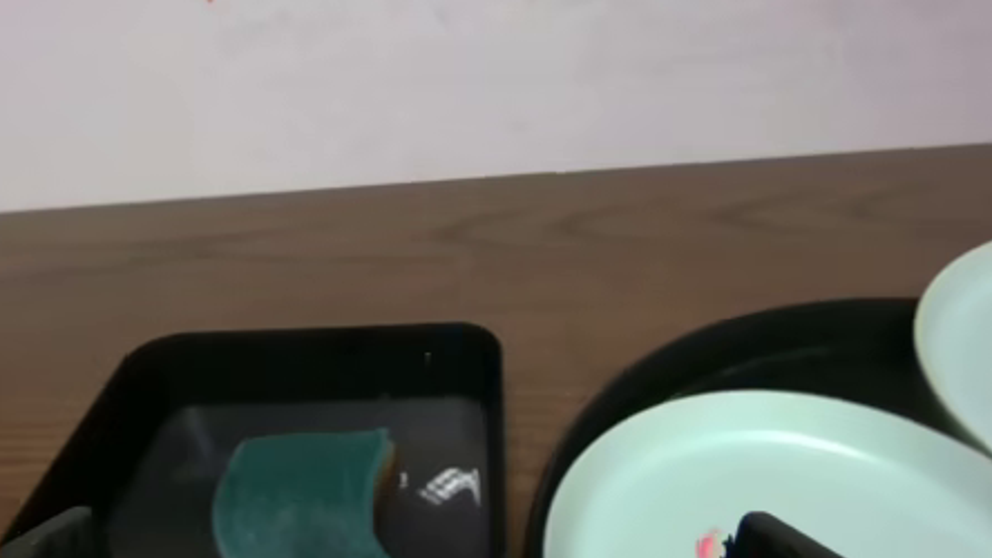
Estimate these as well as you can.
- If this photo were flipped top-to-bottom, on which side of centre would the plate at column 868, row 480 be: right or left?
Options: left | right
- right
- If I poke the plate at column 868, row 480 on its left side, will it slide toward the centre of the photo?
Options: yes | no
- no
